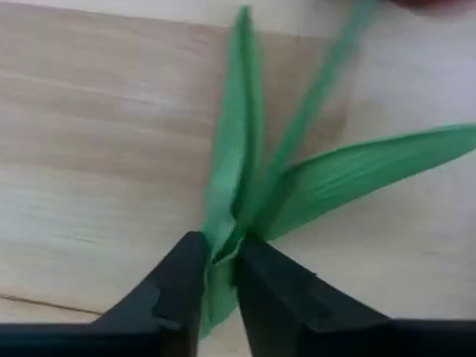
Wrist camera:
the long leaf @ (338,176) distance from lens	103 mm
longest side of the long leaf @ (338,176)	58 mm
